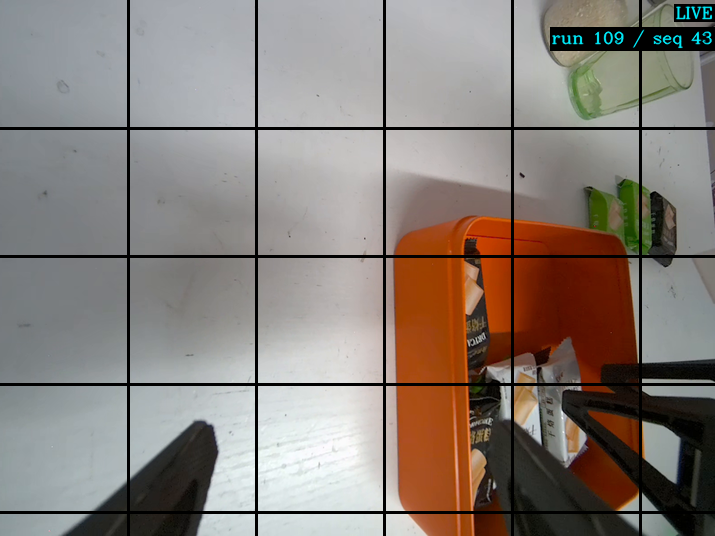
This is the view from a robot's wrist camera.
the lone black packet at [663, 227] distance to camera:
38 centimeters
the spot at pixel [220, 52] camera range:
17 centimeters
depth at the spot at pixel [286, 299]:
17 centimeters
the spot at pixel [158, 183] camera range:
15 centimeters
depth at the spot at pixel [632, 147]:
39 centimeters
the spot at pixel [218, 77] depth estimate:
17 centimeters
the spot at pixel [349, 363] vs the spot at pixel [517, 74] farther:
the spot at pixel [517, 74]
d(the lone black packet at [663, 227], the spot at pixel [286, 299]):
48 centimeters
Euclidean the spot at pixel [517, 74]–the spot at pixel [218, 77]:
28 centimeters
